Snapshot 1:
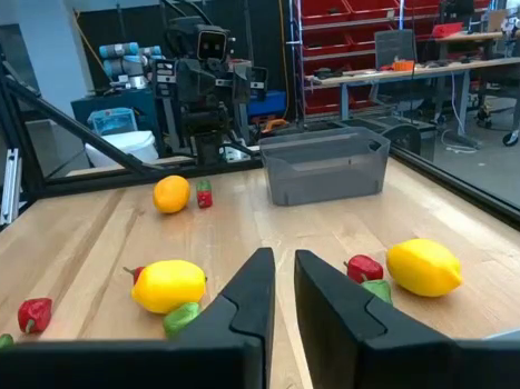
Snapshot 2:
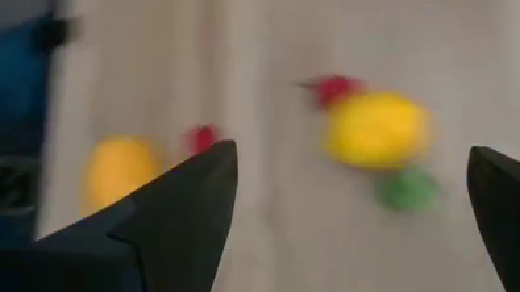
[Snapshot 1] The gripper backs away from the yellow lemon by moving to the left.
